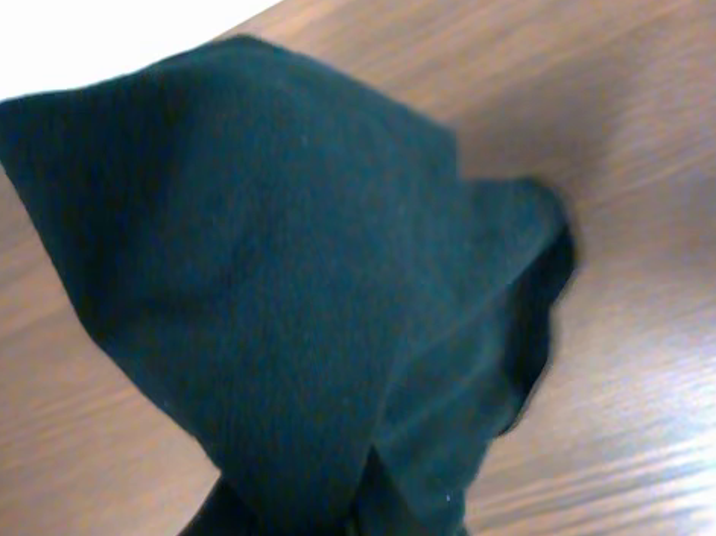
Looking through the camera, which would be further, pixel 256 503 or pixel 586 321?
pixel 586 321

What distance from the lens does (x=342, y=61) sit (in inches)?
14.13

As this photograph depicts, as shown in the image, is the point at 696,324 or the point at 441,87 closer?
the point at 696,324

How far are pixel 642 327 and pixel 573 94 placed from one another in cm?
15.3

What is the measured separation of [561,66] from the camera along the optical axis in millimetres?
337

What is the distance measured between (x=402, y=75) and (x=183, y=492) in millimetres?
332

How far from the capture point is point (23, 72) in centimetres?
33.1

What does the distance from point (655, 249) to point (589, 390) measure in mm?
95

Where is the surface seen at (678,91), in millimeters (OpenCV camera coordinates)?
(198, -110, 325)

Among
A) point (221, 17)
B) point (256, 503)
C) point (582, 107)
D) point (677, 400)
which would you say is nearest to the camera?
point (256, 503)

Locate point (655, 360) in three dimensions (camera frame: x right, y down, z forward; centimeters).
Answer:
(17.4, 5.5, 30.7)

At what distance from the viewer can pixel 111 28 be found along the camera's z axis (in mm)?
332

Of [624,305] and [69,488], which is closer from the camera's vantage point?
[624,305]

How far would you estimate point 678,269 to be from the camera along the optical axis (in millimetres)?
311

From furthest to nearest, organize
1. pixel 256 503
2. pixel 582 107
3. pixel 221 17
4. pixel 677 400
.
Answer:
pixel 221 17, pixel 582 107, pixel 677 400, pixel 256 503

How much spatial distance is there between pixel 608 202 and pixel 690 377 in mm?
112

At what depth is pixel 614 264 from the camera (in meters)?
0.317

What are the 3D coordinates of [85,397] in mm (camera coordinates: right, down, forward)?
(-206, 98, 354)

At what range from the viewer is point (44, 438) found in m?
0.354

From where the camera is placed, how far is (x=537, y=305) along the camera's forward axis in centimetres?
31.8

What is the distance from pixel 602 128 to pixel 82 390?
40.7 cm

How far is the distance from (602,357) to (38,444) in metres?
0.401

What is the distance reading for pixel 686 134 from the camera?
0.321 metres
